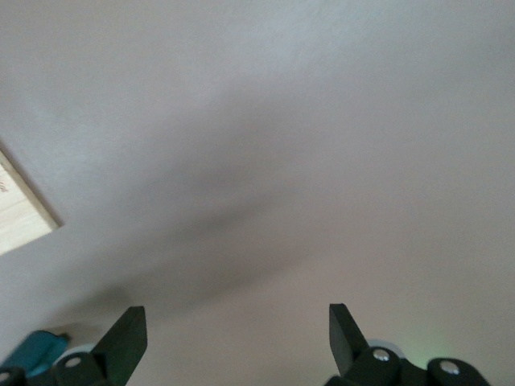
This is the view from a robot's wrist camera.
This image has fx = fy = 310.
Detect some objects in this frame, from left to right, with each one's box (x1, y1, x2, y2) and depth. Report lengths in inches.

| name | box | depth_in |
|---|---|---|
| light wooden board | [0, 152, 58, 255] | 19.0 |
| teal object | [1, 331, 69, 377] | 21.4 |

